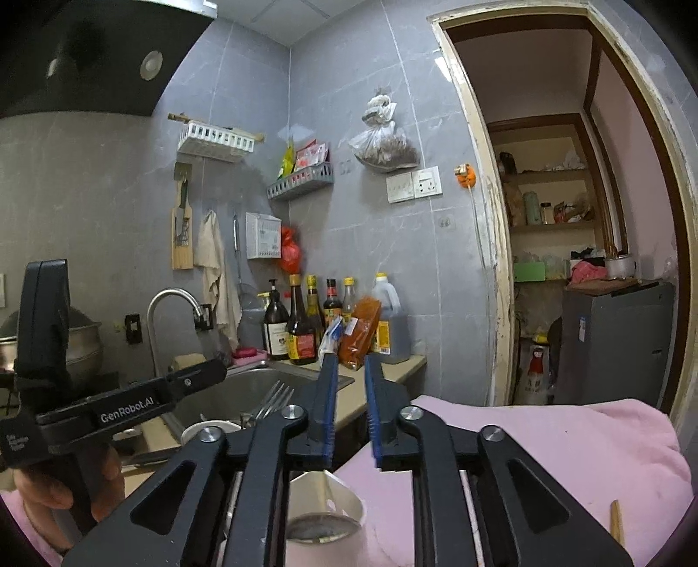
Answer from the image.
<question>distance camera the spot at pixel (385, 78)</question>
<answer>The z-distance from the camera to the spot at pixel (385, 78) is 739mm.</answer>
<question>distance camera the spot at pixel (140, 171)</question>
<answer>The z-distance from the camera to the spot at pixel (140, 171) is 571mm.</answer>
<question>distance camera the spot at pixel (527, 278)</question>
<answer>The z-distance from the camera to the spot at pixel (527, 278) is 1501mm.</answer>
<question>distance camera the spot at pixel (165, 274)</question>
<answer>The z-distance from the camera to the spot at pixel (165, 274) is 663mm.</answer>
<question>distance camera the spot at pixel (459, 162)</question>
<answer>The z-distance from the camera to the spot at pixel (459, 162) is 650mm.</answer>
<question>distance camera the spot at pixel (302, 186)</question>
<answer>The z-distance from the camera to the spot at pixel (302, 186) is 897mm.</answer>
